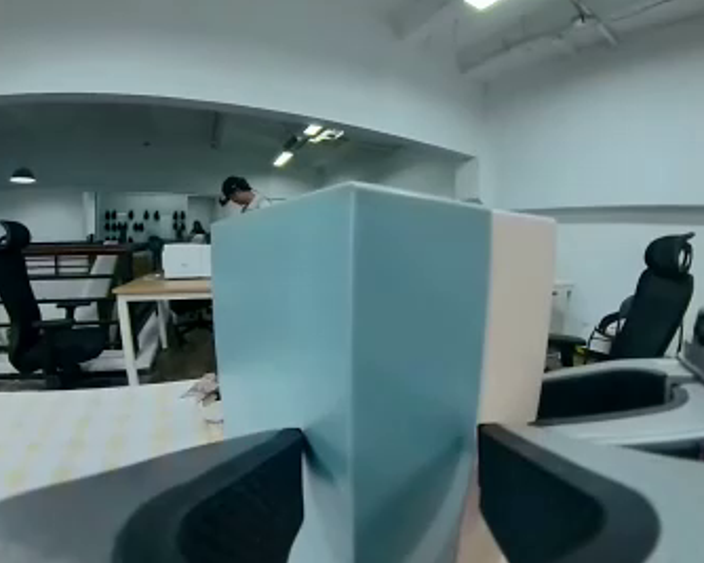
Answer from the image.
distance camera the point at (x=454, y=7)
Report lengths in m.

2.095 m

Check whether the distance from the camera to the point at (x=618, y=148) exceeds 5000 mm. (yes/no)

no

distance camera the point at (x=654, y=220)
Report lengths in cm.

189.7 cm

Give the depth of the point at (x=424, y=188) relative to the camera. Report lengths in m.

4.404 m

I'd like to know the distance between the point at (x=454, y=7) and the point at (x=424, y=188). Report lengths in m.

2.524 m

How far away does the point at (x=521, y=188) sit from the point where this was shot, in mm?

2988 mm

